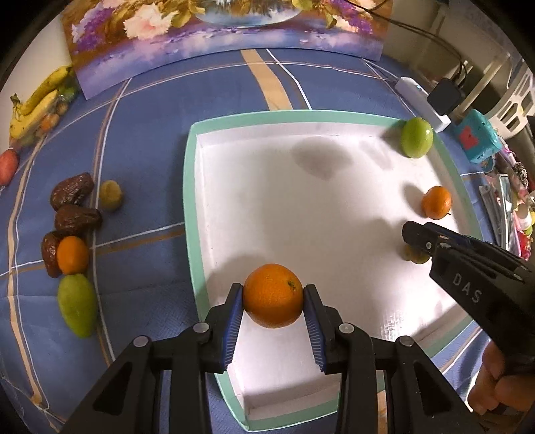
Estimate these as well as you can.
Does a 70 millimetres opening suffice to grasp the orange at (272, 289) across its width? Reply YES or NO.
YES

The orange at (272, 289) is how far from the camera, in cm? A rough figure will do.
Roughly 10 centimetres from the viewpoint.

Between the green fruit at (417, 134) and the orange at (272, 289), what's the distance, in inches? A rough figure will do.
They're about 8 inches apart.

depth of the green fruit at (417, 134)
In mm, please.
About 158 millimetres.

